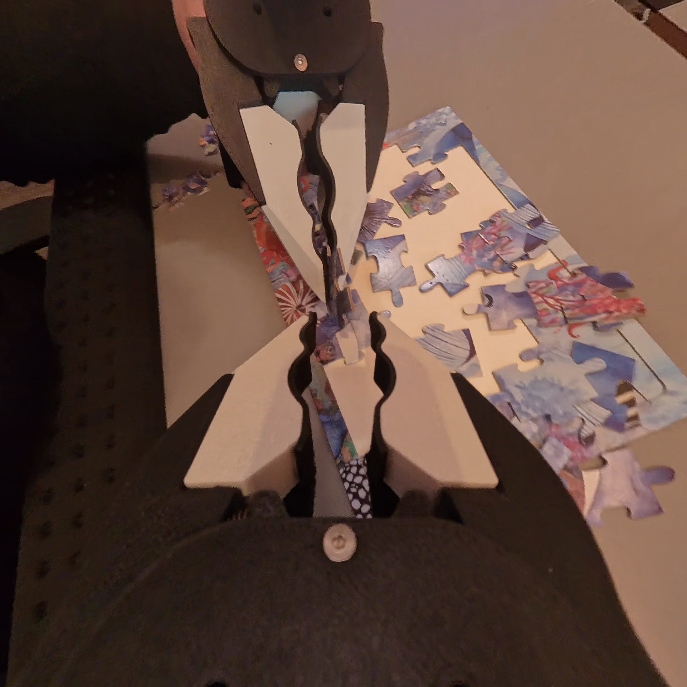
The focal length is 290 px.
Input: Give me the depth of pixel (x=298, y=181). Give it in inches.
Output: 6.0
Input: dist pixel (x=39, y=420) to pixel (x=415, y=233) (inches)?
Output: 12.7
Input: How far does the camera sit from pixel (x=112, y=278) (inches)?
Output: 9.7
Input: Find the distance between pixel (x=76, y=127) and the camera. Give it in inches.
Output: 9.6
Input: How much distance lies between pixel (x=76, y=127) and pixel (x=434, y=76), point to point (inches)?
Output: 13.1
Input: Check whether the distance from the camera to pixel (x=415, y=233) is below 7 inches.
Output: no
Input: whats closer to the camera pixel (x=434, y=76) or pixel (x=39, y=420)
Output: pixel (x=39, y=420)
